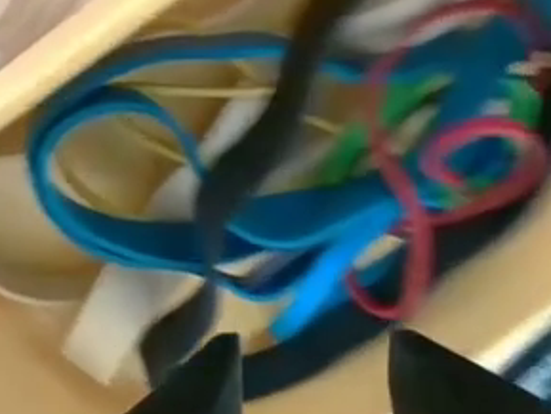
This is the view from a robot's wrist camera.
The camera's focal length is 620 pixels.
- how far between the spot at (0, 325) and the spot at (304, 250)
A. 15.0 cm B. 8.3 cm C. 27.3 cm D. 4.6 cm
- B
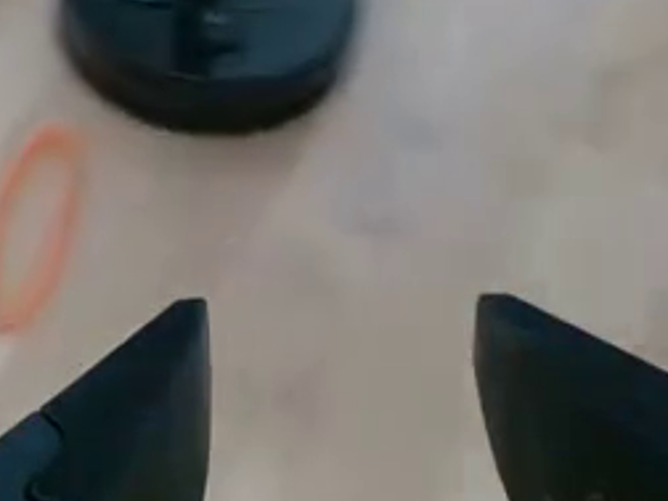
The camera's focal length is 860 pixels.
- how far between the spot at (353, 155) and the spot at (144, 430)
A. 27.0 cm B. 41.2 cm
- A
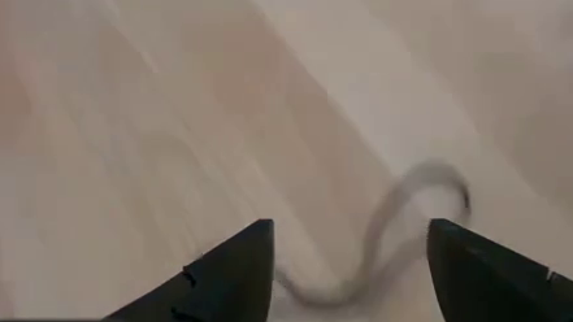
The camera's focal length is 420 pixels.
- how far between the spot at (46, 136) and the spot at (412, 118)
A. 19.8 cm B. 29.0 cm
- A
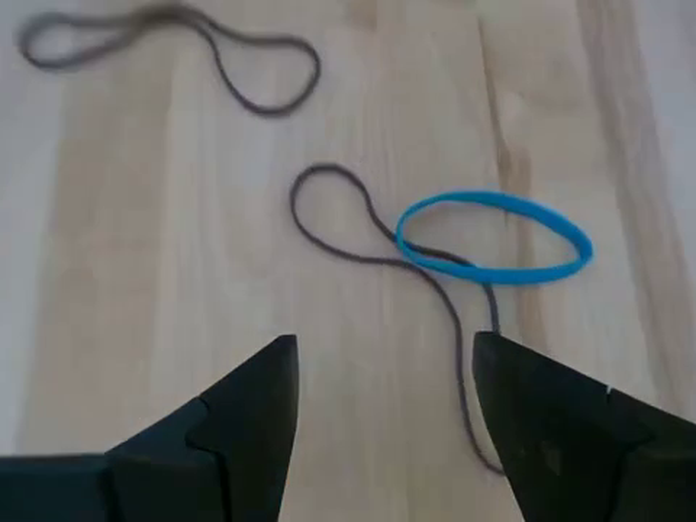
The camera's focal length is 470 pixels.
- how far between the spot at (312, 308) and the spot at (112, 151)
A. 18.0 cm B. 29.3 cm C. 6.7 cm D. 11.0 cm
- D
